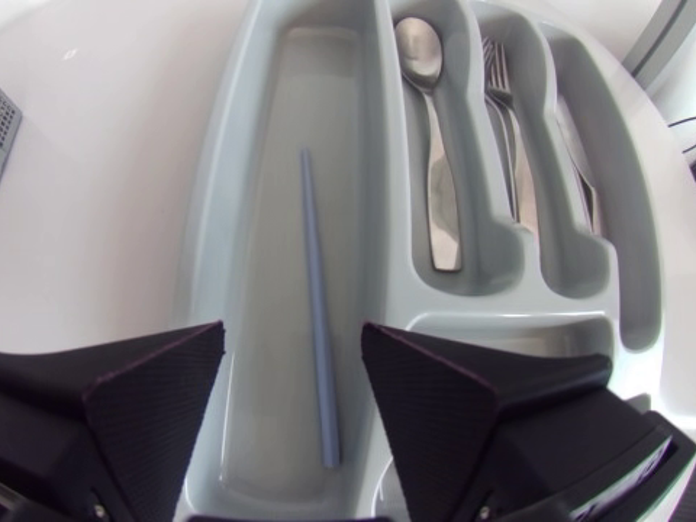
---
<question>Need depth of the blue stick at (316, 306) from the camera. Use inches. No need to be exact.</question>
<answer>I'd say 7 inches.</answer>
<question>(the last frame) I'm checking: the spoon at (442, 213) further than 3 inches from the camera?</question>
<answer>yep</answer>
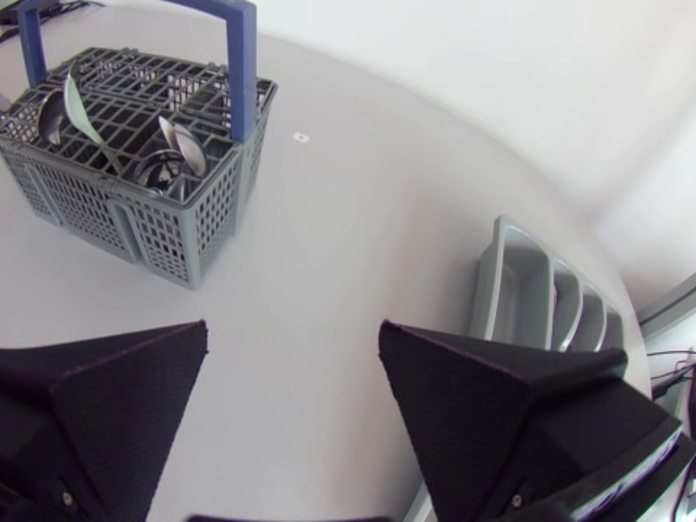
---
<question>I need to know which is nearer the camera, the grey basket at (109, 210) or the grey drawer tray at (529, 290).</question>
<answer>The nearer one is the grey basket.</answer>
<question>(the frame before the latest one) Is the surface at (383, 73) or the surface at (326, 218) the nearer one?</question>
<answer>The surface at (383, 73) is nearer the lens.</answer>
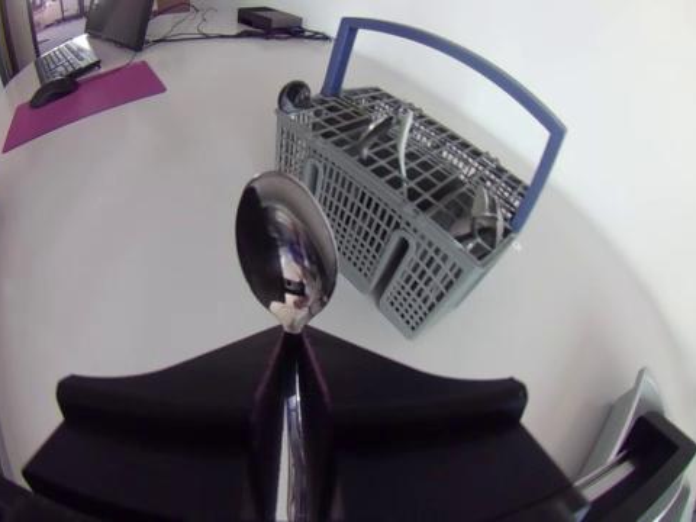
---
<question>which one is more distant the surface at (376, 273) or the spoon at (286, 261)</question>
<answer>It would be the surface at (376, 273).</answer>
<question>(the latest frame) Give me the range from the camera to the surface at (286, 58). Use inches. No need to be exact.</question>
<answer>Estimated at 27 inches.</answer>
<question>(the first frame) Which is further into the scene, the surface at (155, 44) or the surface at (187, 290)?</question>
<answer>The surface at (155, 44) lies farther out.</answer>
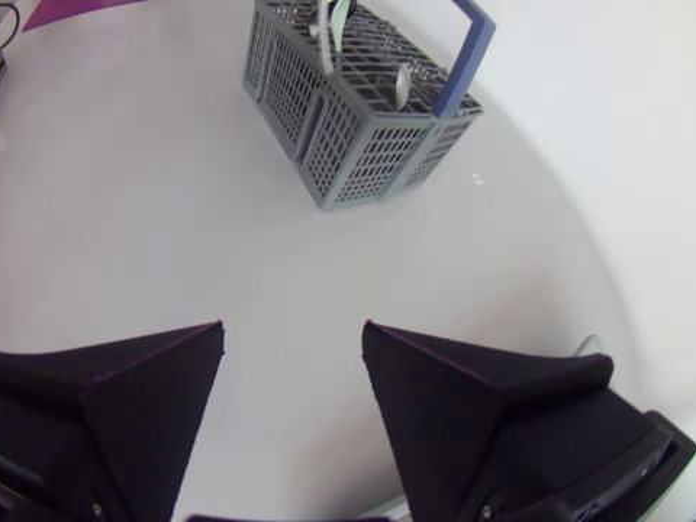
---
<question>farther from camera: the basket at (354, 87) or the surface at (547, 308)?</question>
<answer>The surface at (547, 308) is further.</answer>
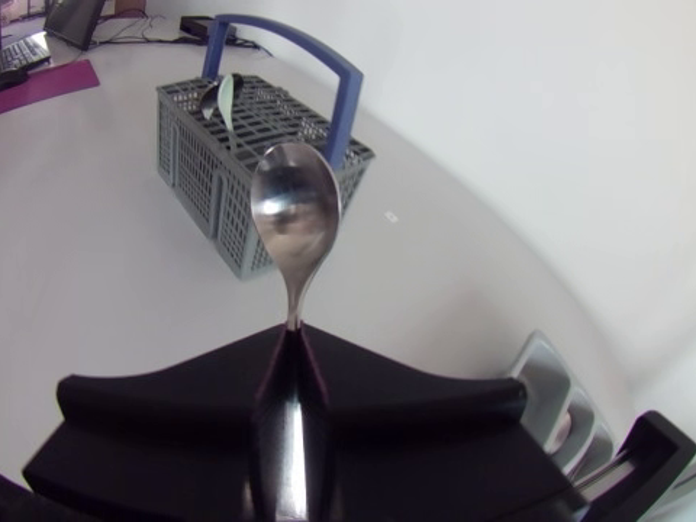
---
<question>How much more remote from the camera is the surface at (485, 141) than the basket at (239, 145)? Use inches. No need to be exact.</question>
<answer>That's about 13 inches.</answer>
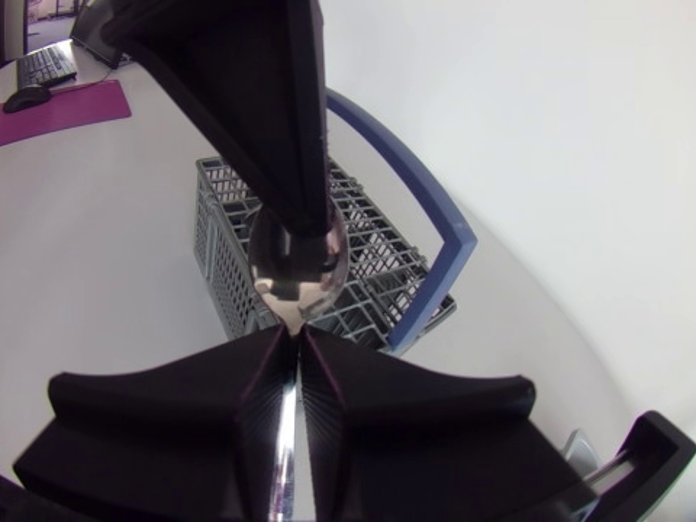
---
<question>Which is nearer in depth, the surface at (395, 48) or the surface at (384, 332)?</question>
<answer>It looks like the surface at (384, 332) is nearer.</answer>
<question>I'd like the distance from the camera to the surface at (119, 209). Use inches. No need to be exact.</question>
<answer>Close to 13 inches.</answer>
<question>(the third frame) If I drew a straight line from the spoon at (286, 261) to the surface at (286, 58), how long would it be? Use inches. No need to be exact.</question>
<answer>Looks like 30 inches.</answer>
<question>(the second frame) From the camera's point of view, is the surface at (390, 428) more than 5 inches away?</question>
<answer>yep</answer>
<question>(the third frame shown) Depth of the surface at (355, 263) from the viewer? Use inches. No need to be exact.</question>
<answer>Roughly 12 inches from the viewpoint.</answer>
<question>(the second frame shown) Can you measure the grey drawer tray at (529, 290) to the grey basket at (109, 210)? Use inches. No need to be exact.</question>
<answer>approx 17 inches</answer>
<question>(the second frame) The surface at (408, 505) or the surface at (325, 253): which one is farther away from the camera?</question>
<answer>Looks like the surface at (325, 253).</answer>
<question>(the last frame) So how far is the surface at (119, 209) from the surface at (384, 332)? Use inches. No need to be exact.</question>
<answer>It comes to 14 inches.</answer>
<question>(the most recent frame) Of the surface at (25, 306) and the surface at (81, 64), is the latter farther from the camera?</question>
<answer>yep</answer>
